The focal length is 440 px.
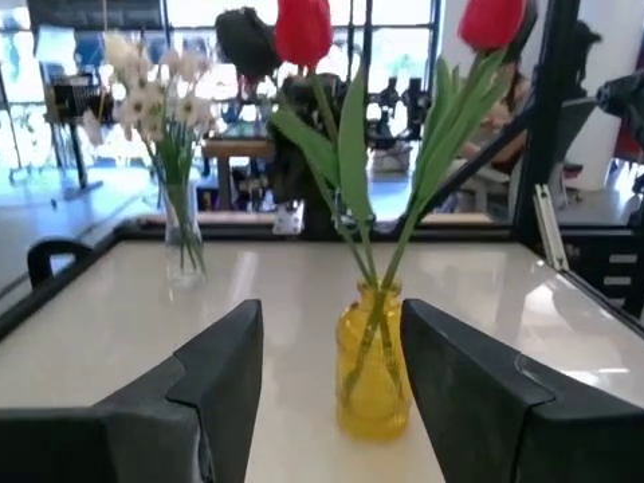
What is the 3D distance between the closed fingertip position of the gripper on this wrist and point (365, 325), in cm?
23.6

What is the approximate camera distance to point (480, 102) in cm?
28.3

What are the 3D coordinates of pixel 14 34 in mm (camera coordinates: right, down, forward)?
(-3018, -2034, 4024)

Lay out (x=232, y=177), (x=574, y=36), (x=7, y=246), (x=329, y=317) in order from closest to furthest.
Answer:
(x=329, y=317), (x=574, y=36), (x=232, y=177), (x=7, y=246)

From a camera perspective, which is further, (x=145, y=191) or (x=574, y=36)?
(x=145, y=191)

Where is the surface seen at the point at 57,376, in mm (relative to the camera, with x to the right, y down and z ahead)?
(-266, 135, 414)

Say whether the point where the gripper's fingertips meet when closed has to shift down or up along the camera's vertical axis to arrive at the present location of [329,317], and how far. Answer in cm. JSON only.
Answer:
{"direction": "down", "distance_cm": 7.5}

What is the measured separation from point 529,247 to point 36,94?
5047 mm

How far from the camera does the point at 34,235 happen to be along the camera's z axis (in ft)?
10.484

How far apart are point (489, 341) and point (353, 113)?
0.174 m

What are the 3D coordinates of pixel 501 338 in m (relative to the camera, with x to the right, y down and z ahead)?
(0.203, 0.111, 0.509)

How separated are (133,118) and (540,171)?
0.635 m

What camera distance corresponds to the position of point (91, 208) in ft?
12.720

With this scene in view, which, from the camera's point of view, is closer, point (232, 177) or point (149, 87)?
point (149, 87)

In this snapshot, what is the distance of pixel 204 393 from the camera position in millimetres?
61

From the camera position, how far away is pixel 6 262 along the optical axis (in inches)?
107.87

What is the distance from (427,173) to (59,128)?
4702 mm

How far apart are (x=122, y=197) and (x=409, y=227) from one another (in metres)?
4.376

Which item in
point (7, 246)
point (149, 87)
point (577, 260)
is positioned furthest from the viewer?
point (7, 246)

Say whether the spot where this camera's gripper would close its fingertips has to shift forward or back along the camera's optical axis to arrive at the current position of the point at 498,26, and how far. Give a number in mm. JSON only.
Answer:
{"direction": "forward", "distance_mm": 136}

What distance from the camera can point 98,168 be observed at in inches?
186.63

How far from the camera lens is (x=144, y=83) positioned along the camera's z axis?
45.0 centimetres

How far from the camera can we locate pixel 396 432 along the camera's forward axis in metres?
0.360

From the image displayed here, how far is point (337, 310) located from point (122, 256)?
1.256 feet

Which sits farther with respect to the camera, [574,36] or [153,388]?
[574,36]

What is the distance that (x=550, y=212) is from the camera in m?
0.734

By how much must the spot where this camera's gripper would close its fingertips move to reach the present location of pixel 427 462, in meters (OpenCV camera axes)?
(0.080, 0.153, 0.235)
